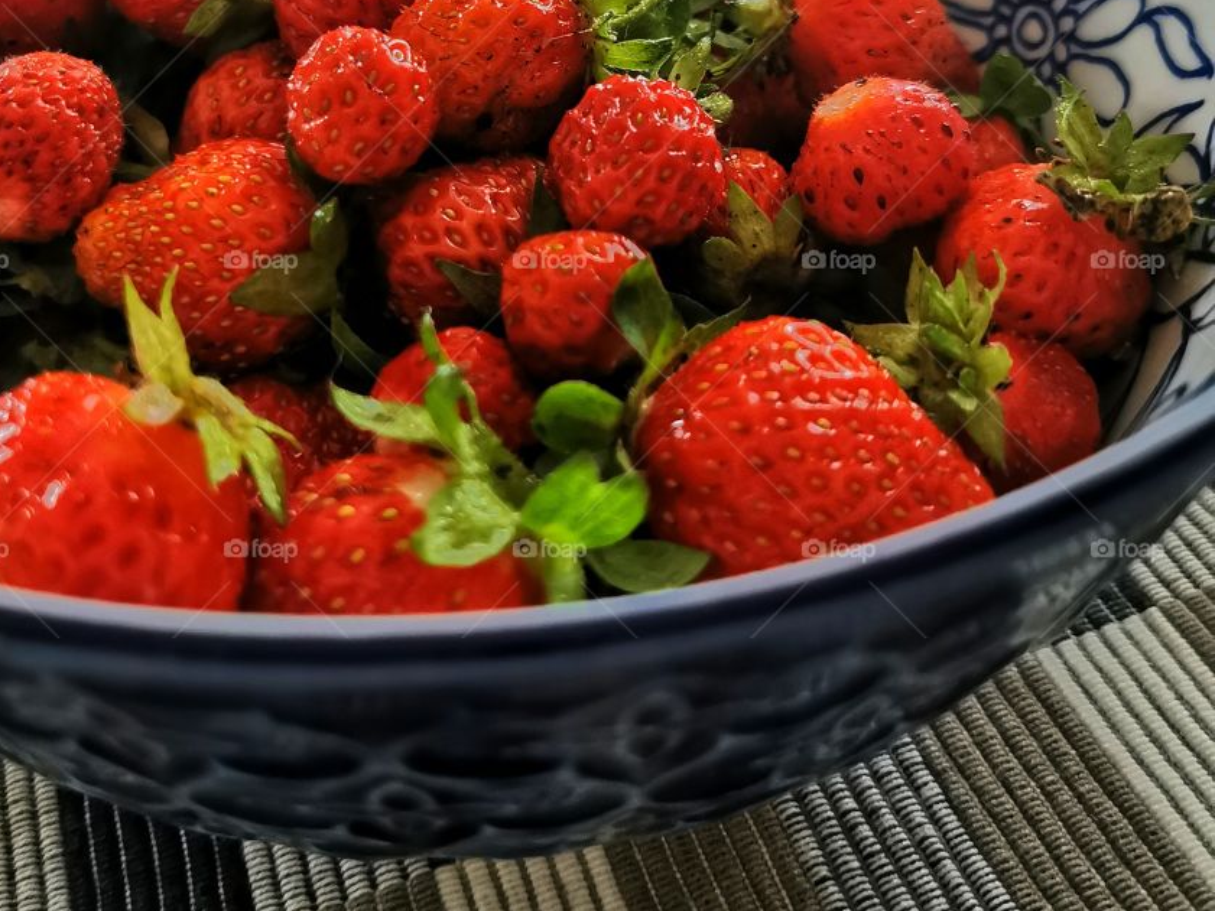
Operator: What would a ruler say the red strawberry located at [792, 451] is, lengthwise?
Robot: Lengthwise, the red strawberry located at [792, 451] comes in at around 4.0 centimetres.
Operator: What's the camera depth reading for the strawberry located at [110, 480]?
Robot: The image puts the strawberry located at [110, 480] at a depth of 26.2 centimetres.
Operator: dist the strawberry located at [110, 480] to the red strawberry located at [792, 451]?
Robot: From the strawberry located at [110, 480] to the red strawberry located at [792, 451] it is 7.9 centimetres.
